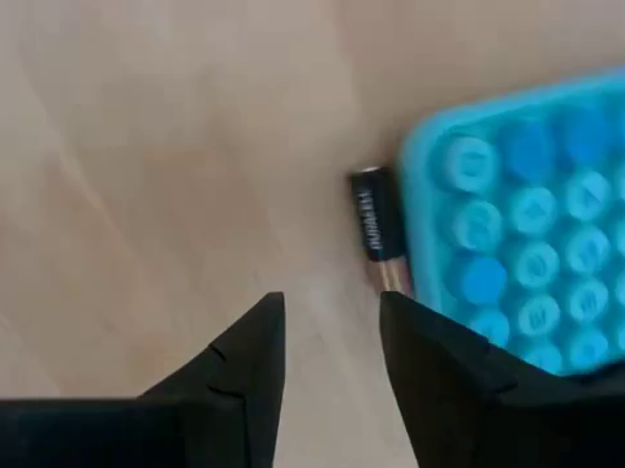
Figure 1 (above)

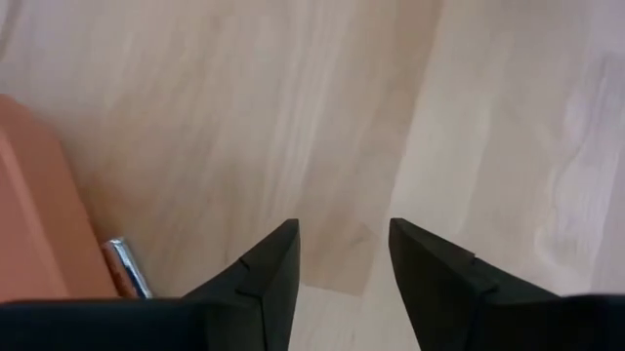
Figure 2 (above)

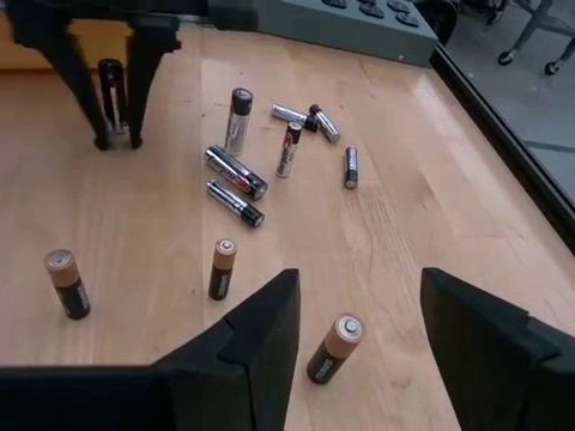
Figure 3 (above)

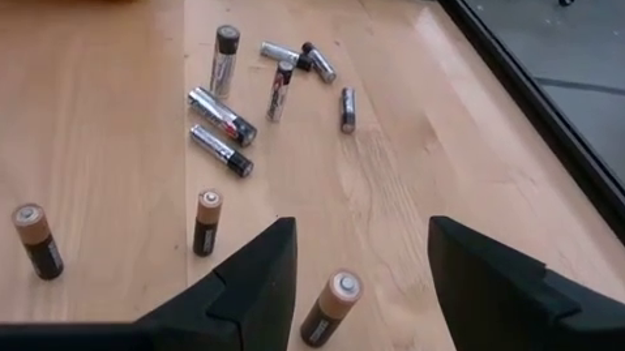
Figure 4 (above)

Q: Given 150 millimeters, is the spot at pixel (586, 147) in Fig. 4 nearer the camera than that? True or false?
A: false
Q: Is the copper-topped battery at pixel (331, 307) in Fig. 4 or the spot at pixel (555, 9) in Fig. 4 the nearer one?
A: Pretty sure it's the copper-topped battery at pixel (331, 307) in Fig. 4.
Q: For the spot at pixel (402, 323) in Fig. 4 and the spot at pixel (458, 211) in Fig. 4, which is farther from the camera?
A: the spot at pixel (458, 211) in Fig. 4
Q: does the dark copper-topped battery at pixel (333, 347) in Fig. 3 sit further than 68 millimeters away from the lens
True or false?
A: true
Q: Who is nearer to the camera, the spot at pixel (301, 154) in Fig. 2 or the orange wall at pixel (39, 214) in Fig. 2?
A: I'd say the orange wall at pixel (39, 214) in Fig. 2.
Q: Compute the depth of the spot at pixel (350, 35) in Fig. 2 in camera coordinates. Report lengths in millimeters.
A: It's roughly 163 millimeters from the lens.
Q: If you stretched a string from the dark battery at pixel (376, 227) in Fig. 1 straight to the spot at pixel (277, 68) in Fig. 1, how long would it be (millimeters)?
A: Looks like 61 millimeters.
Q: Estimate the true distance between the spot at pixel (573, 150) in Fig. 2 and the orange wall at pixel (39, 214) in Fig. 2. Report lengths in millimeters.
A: 255 millimeters
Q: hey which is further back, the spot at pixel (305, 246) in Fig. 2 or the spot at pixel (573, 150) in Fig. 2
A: I think the spot at pixel (573, 150) in Fig. 2.
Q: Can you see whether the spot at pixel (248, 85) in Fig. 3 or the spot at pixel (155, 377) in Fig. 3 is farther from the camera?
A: Looks like the spot at pixel (248, 85) in Fig. 3.
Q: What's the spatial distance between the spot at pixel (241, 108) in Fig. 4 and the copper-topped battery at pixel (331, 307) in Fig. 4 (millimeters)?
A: Roughly 164 millimeters in a straight line.
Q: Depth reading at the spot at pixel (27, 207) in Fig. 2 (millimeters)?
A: Somewhere near 93 millimeters.
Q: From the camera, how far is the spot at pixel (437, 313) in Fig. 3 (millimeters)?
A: Approximately 90 millimeters.
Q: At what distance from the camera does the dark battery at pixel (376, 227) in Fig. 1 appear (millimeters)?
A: Looks like 143 millimeters.
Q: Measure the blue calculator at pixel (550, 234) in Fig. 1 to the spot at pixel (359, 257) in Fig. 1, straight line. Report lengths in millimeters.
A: Looks like 61 millimeters.
